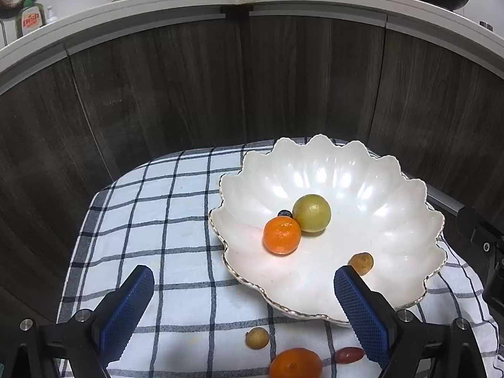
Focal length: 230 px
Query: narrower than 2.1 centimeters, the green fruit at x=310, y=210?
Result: no
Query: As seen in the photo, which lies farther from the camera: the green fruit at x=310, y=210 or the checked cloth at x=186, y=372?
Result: the green fruit
